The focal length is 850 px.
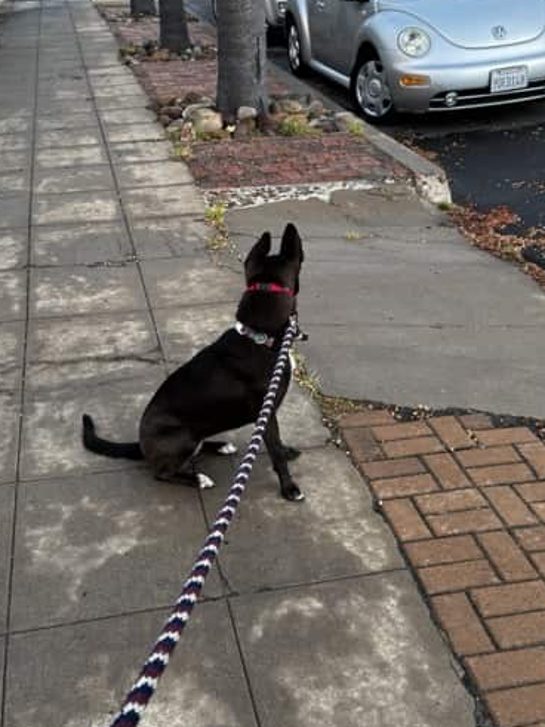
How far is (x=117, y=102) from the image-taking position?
11.1 meters

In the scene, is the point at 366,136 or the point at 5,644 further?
the point at 366,136

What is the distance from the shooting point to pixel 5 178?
8.24 m

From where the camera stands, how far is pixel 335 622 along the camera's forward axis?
9.74 ft

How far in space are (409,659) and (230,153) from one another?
668 centimetres

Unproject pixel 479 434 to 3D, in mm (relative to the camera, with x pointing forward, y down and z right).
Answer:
(4137, 350, 1009)

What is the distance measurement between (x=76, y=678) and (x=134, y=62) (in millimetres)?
11996

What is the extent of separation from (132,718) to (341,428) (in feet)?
9.09

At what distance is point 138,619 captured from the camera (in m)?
2.99

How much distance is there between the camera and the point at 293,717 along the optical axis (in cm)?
259

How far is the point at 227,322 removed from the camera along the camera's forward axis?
5.29 m

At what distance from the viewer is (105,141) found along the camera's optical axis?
939 centimetres

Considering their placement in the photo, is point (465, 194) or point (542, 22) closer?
point (465, 194)

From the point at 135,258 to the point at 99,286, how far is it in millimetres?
551

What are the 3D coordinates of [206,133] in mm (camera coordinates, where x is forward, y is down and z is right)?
(9165, -2391, -692)

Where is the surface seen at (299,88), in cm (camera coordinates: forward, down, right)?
(1149, -358, 36)

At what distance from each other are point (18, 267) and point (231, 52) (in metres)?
4.14

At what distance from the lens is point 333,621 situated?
9.77ft

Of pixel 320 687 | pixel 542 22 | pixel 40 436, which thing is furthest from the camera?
pixel 542 22

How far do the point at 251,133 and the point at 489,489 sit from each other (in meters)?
6.37

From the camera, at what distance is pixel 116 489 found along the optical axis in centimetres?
374

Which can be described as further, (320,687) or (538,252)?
(538,252)

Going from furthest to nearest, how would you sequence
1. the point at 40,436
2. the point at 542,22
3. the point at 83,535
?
the point at 542,22 → the point at 40,436 → the point at 83,535
